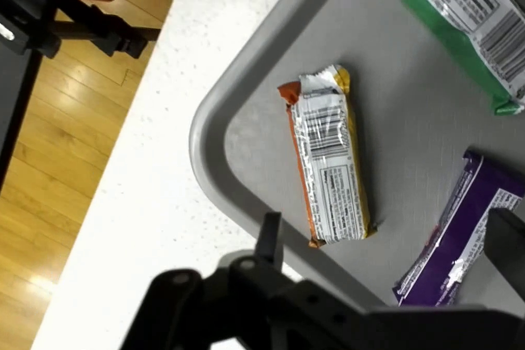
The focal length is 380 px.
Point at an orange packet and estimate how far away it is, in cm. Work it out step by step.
Location: (330, 161)
Endpoints: (312, 74), (345, 239)
Span in pixels = sqrt((345 - 312)**2 + (239 - 74)**2) = 168 px
Actual span ~ 11.4 cm
Depth = focal length * actual span / span in pixels = 380 * 11.4 / 168 = 25.8 cm
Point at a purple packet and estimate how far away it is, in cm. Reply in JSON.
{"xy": [455, 234], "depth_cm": 26.0}
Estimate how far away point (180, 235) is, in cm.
30.4
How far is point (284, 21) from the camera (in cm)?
22.7
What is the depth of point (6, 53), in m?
0.301
